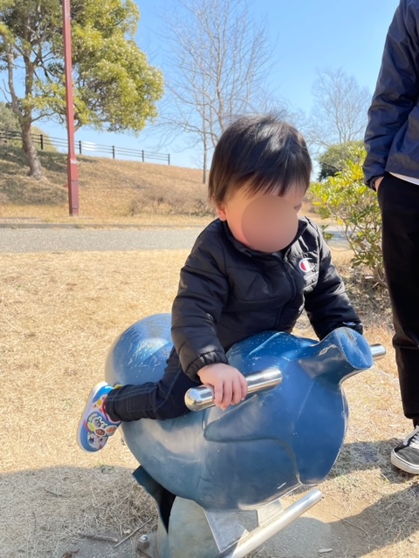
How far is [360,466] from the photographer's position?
2.27 meters

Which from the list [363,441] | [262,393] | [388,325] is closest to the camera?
[262,393]

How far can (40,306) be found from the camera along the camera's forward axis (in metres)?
3.90

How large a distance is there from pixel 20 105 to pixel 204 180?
980 cm

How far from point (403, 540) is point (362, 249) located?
3.15 meters

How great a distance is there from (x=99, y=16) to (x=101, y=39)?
762mm

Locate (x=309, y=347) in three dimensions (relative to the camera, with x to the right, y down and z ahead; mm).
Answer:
(247, 170, 1223)

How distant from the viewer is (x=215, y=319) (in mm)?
1308

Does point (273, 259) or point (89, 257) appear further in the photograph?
point (89, 257)

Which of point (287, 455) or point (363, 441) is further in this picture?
point (363, 441)

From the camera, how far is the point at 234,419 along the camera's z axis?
3.92ft

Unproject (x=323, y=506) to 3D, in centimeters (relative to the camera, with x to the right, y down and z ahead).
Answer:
(47, 94, 203)

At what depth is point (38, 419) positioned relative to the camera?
2531 millimetres

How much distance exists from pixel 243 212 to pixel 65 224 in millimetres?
9264

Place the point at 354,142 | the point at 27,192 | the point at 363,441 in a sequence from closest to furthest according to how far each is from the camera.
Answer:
1. the point at 363,441
2. the point at 27,192
3. the point at 354,142

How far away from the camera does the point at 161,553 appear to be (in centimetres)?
155

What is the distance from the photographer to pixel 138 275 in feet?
16.9

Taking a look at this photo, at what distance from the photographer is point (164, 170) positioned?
27984 millimetres

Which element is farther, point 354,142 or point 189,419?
point 354,142

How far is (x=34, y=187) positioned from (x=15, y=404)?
1636 cm

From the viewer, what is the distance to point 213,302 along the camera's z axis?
129cm

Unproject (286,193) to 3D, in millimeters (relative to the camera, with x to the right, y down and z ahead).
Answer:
(200, -223, 1278)

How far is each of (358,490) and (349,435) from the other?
42 centimetres
